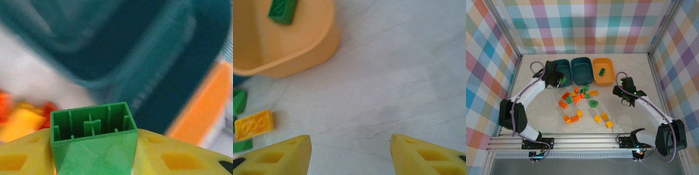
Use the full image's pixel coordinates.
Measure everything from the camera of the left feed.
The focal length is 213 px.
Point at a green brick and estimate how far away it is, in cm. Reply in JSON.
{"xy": [92, 148], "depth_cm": 7.9}
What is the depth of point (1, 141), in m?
0.225
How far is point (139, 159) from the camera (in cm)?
7.9
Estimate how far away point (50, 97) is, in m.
0.246
